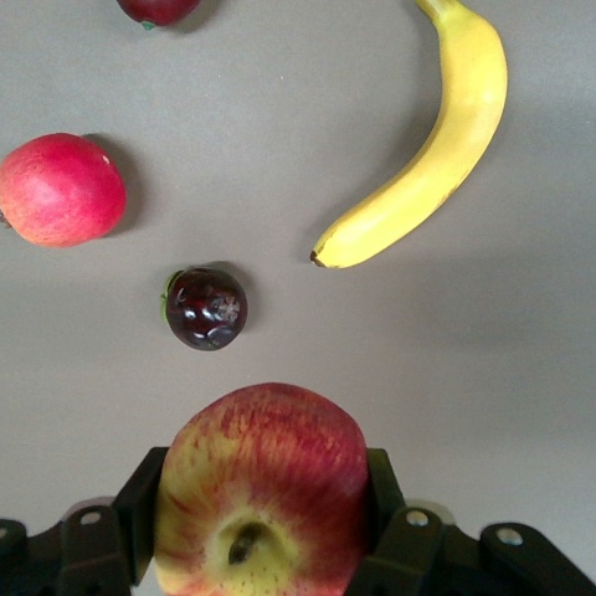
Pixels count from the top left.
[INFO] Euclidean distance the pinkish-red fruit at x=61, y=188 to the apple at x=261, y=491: 257 millimetres
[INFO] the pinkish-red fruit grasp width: 78 millimetres
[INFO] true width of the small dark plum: 59 millimetres
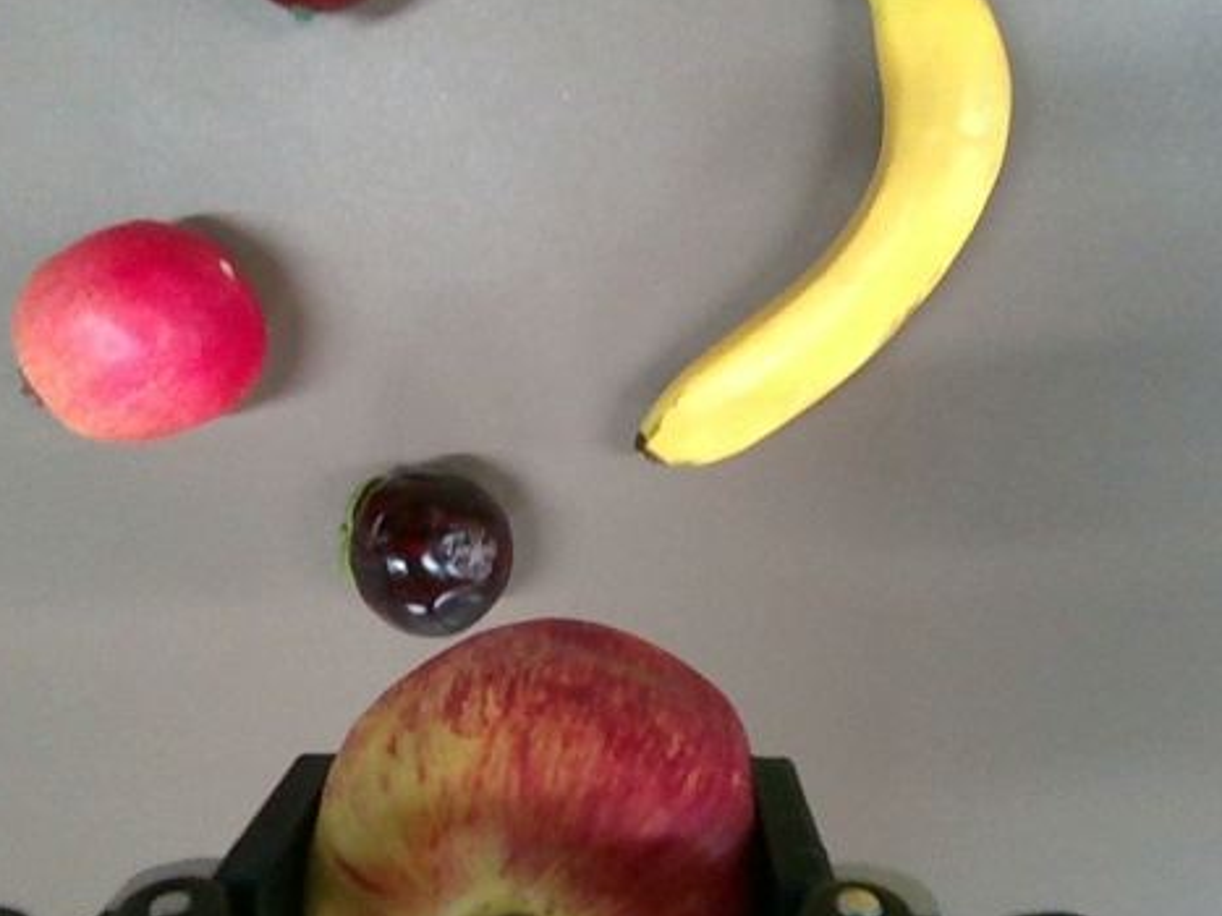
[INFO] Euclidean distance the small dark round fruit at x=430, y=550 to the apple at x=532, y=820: 242 millimetres
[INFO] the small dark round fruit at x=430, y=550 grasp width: 58 millimetres
